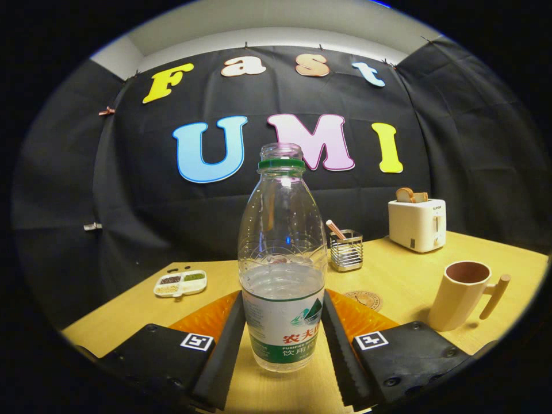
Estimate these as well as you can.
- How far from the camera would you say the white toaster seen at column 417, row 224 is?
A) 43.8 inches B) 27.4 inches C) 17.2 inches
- C
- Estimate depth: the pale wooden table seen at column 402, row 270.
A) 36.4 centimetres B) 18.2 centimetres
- A
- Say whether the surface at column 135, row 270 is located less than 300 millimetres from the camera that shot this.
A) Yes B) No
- B
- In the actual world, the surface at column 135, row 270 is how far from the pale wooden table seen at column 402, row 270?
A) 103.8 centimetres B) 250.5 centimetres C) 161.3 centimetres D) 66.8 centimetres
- A
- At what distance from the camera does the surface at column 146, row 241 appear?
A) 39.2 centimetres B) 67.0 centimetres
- B
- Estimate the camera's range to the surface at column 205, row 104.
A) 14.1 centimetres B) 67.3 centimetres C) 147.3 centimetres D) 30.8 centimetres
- B
